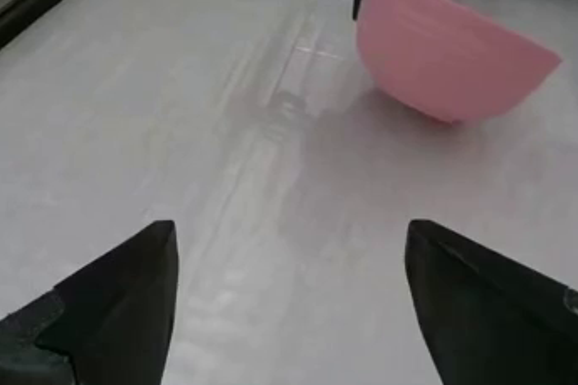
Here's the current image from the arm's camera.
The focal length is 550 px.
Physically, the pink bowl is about 12.2cm in length.
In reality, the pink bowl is 7.7cm wide.
